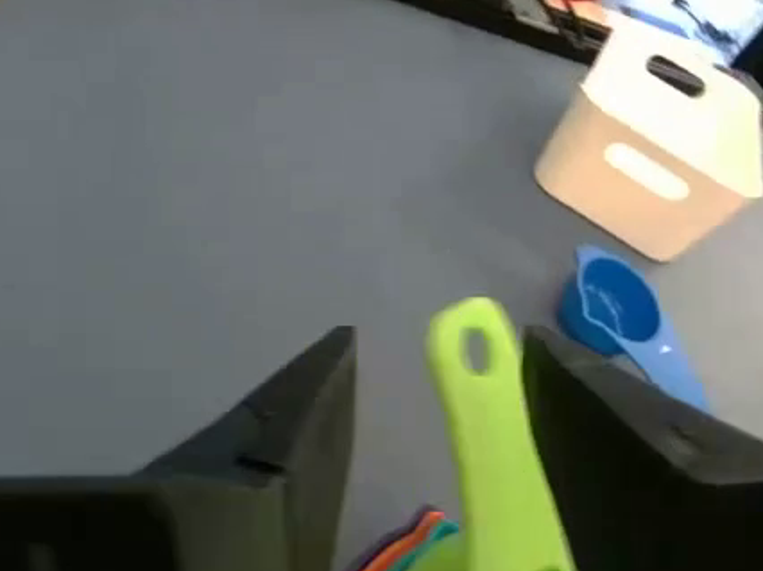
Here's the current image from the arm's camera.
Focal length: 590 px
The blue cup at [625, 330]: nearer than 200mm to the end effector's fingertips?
no

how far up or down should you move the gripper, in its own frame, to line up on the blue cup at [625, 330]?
down 106mm

